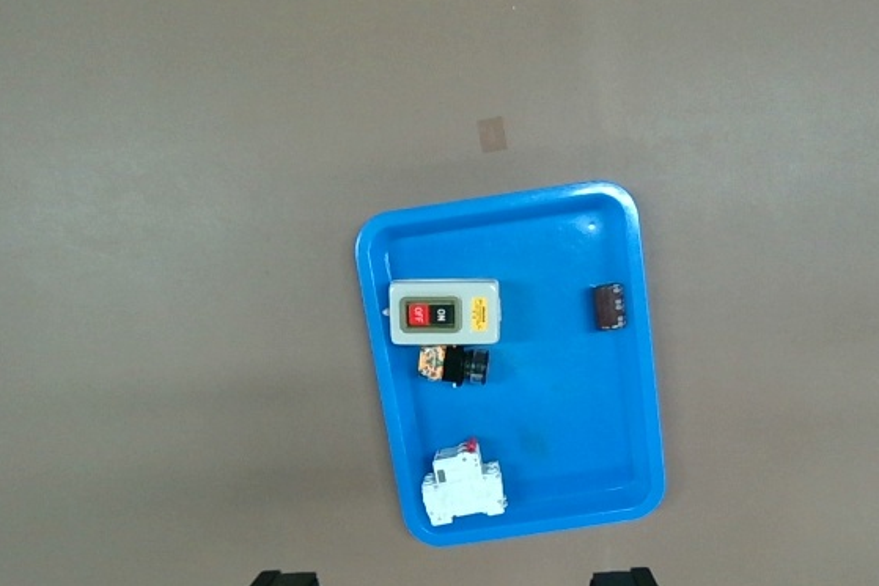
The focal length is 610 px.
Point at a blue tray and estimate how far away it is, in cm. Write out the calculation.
Position in the image: (563, 412)
Edges: (491, 196), (539, 532)
Apparent span = √((539 − 491)² + (532 − 196)²) = 339 px
Real span ≈ 33.0 cm
Depth = focal length × real span ÷ apparent span = 610 × 33.0 ÷ 339 = 59.4 cm
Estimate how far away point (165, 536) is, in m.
0.645
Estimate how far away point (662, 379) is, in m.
0.617
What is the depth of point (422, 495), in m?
0.612
